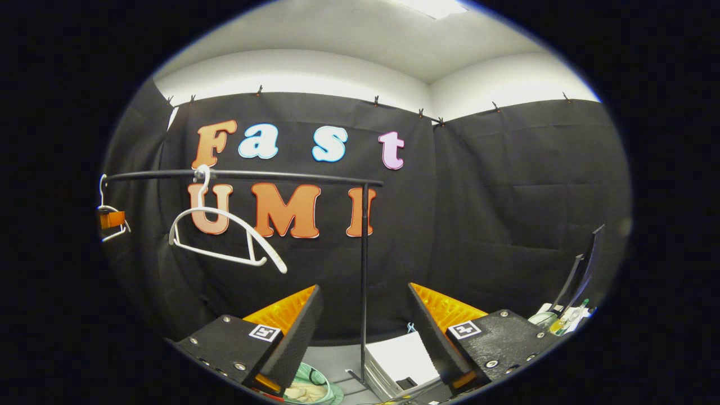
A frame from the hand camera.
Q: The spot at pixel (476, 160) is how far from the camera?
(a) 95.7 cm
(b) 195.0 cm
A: (a) 95.7 cm
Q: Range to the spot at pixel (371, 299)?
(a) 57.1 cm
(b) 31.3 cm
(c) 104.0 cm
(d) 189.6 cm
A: (c) 104.0 cm
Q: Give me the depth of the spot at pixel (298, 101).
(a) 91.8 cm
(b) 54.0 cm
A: (a) 91.8 cm
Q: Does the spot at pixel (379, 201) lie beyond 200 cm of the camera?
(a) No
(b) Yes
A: (a) No
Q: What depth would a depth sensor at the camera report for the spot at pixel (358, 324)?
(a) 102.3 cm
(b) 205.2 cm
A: (a) 102.3 cm
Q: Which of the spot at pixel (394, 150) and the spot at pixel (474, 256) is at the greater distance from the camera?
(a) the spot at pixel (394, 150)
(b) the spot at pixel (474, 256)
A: (a) the spot at pixel (394, 150)
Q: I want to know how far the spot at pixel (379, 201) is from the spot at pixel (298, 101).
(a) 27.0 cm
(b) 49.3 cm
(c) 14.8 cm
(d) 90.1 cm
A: (d) 90.1 cm
